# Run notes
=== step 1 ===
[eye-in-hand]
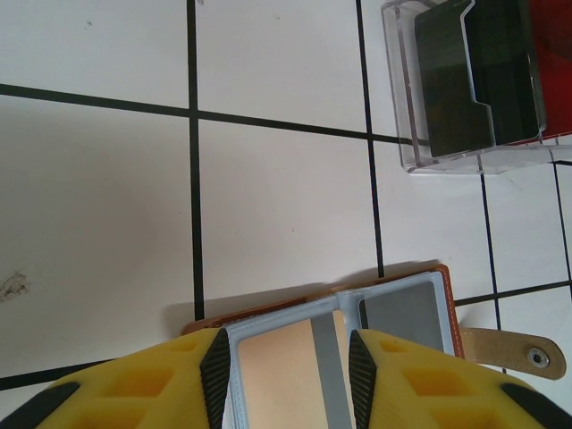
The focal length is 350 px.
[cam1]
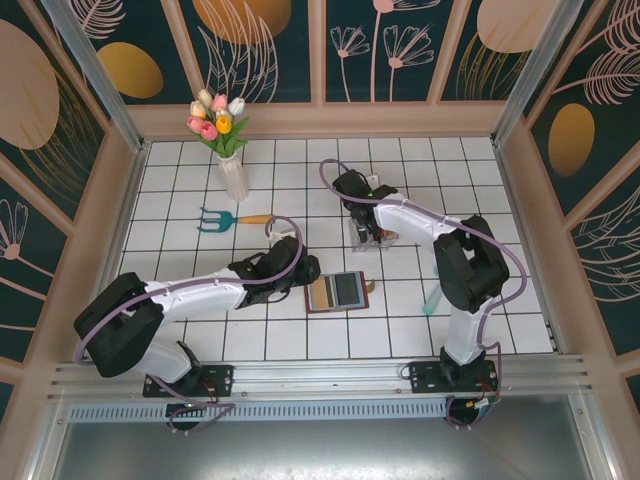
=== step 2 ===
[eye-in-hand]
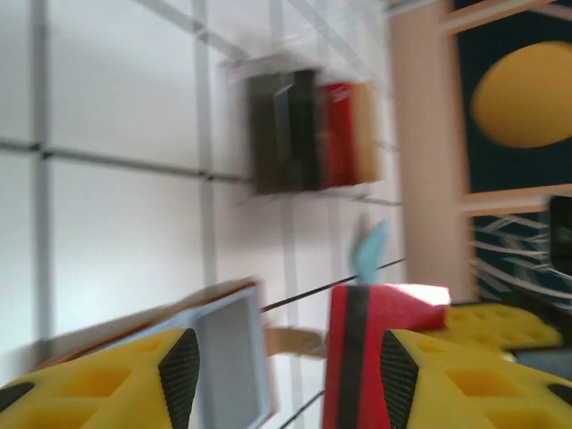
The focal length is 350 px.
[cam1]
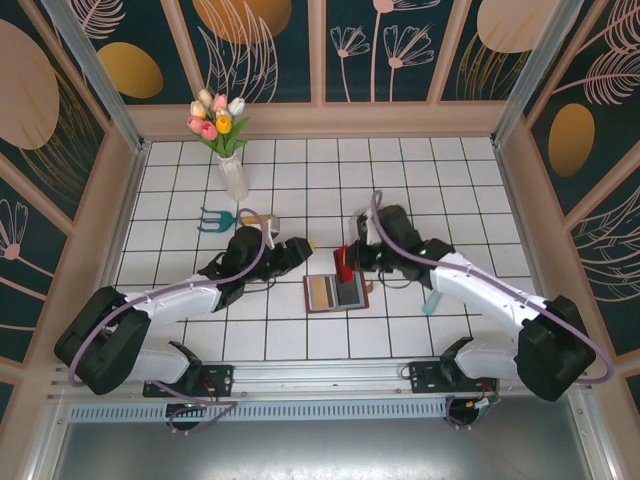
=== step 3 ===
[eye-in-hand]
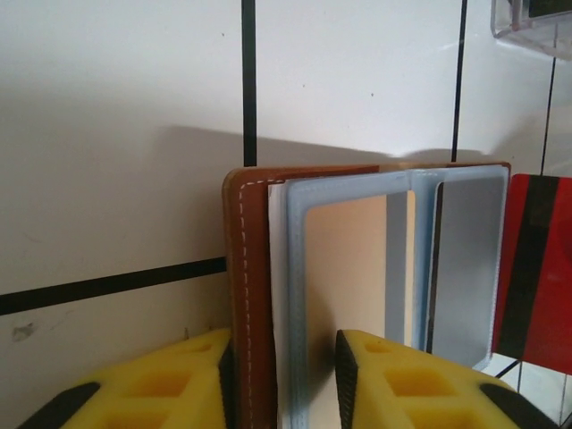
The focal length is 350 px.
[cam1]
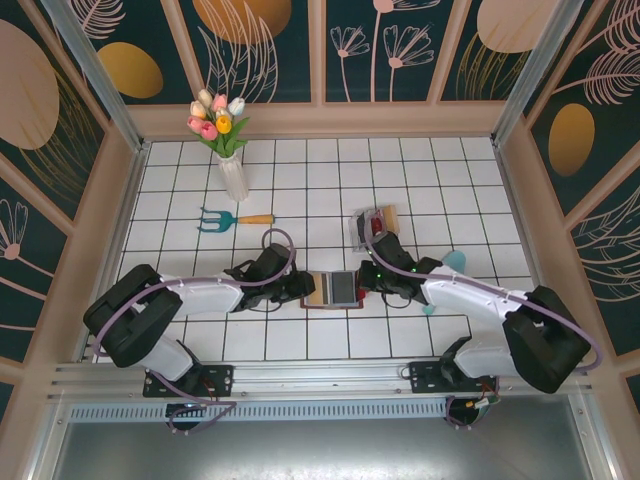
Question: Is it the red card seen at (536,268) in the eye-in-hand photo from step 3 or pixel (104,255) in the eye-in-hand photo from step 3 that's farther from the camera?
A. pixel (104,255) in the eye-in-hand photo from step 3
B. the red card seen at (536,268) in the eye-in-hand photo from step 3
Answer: B

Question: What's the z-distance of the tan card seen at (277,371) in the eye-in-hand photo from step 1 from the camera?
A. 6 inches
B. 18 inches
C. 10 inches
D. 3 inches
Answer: A

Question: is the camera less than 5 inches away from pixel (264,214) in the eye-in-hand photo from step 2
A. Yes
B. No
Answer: B

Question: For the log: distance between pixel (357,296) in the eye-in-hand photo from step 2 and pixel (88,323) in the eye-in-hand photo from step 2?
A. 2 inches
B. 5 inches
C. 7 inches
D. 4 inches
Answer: B

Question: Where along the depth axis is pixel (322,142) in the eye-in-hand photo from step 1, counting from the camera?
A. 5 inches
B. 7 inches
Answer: B

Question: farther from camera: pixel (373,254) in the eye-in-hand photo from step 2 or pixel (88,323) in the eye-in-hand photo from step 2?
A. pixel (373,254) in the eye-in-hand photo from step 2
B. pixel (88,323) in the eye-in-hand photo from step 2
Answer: A

